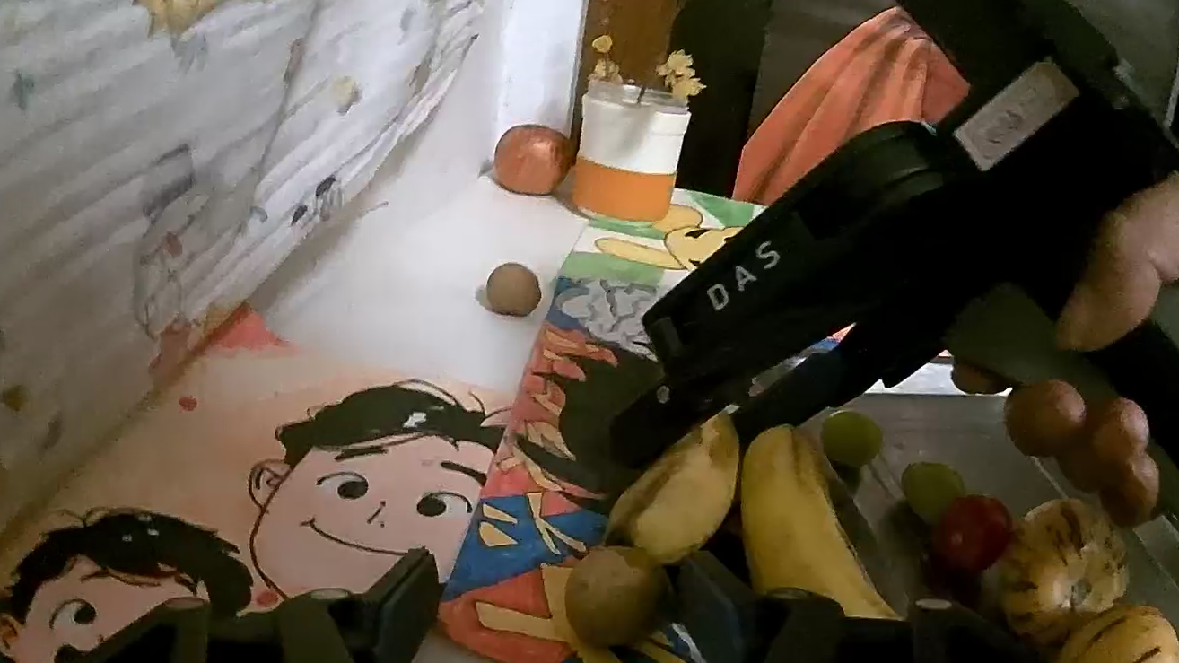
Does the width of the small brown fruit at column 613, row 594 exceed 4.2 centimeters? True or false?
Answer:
False.
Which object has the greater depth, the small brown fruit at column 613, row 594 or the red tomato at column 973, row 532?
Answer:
red tomato
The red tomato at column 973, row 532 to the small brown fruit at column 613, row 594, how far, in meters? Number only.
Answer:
0.137
